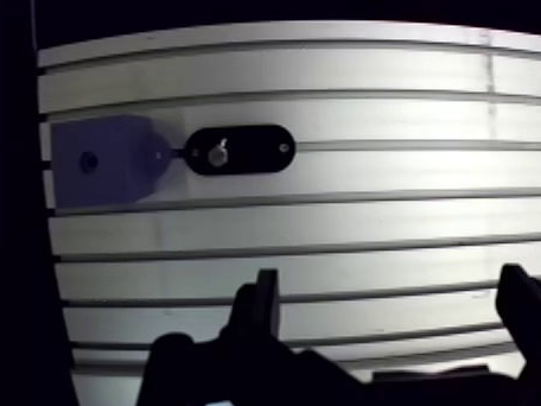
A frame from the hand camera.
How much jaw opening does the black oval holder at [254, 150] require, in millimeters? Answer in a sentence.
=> To grasp the black oval holder at [254, 150], the gripper must open about 45mm.
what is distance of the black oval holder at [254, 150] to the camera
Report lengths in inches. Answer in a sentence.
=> The black oval holder at [254, 150] is at a depth of 16.3in.
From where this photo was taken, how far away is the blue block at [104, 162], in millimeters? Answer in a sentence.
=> The estimated depth of the blue block at [104, 162] from the camera is 352mm.
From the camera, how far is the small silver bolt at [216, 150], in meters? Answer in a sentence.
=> The range from the camera to the small silver bolt at [216, 150] is 0.374m.
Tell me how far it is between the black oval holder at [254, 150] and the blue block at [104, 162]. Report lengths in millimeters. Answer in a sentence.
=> The estimated distance from the blue block at [104, 162] to the black oval holder at [254, 150] is 137mm.
